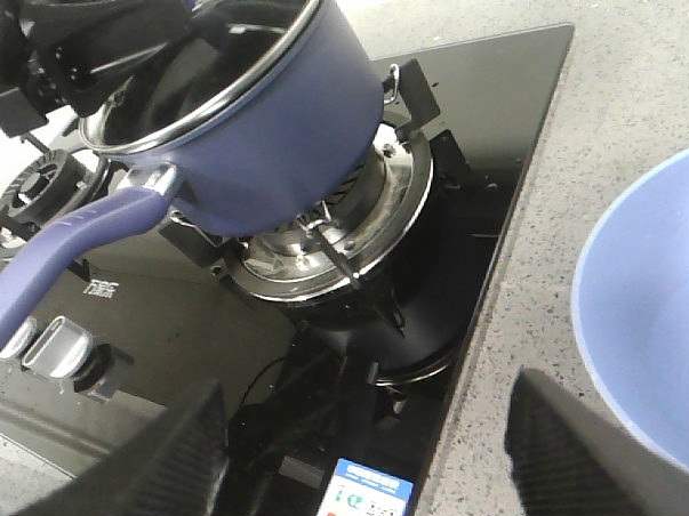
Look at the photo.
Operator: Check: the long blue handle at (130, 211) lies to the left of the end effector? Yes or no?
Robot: Yes.
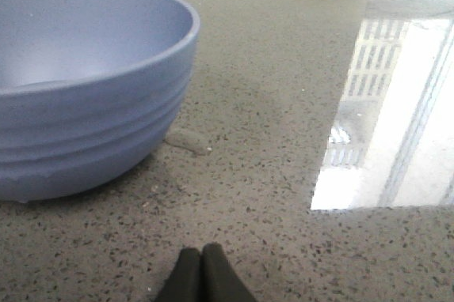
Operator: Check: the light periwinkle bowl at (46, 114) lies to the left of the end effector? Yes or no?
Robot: Yes.
